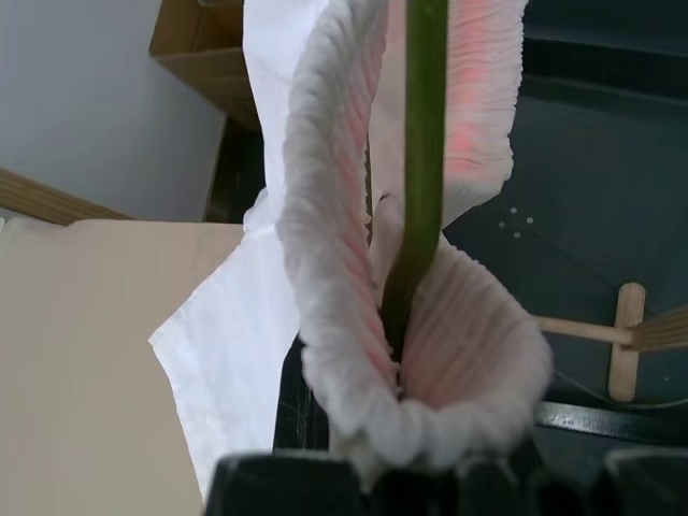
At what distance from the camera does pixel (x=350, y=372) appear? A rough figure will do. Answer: Roughly 8 centimetres.
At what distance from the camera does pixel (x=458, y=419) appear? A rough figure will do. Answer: Roughly 7 centimetres.
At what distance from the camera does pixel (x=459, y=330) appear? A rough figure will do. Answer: Roughly 9 centimetres.
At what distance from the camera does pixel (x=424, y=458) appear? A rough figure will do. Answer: Roughly 7 centimetres.
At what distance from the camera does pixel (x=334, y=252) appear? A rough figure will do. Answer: Roughly 9 centimetres.
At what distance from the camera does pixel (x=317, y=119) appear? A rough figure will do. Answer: Roughly 10 centimetres.
